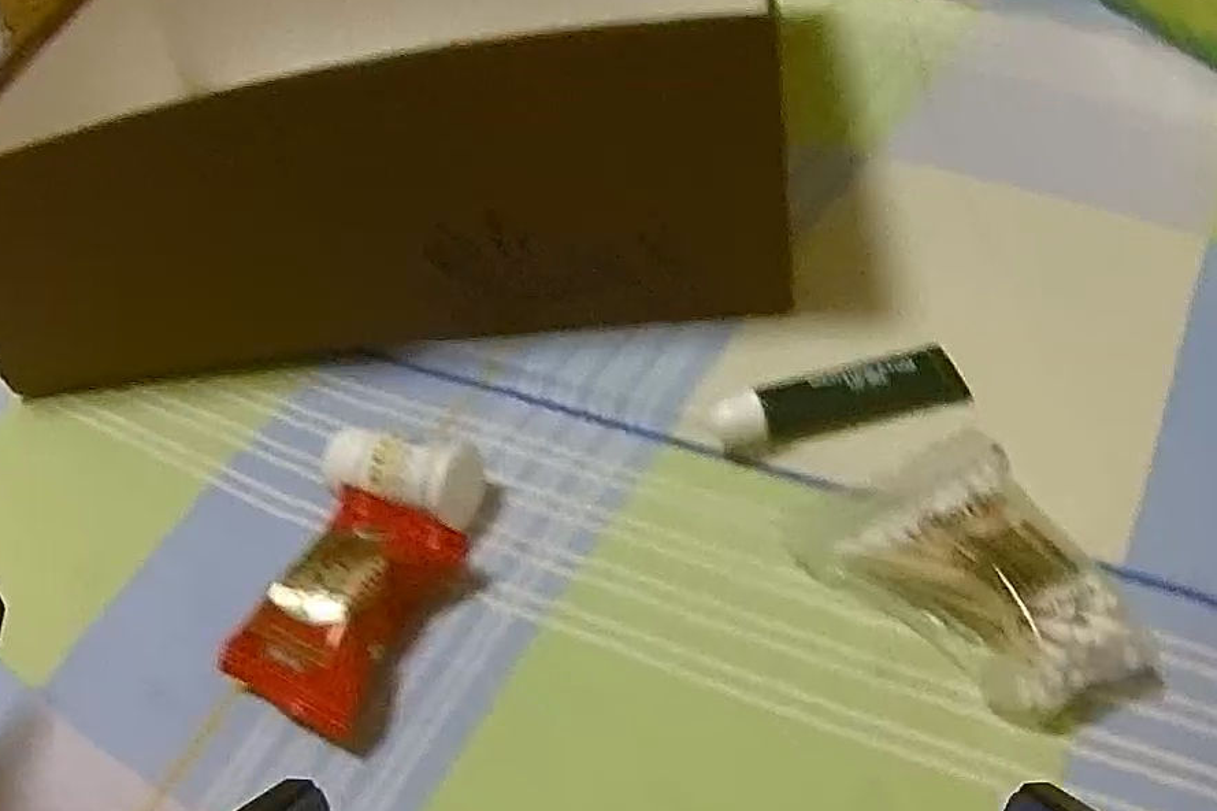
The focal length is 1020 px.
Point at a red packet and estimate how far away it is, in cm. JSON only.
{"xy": [315, 645], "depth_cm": 26.4}
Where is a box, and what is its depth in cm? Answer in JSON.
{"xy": [475, 88], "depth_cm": 27.5}
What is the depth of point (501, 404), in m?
0.343
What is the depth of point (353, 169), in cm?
29.8
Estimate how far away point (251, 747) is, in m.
0.272
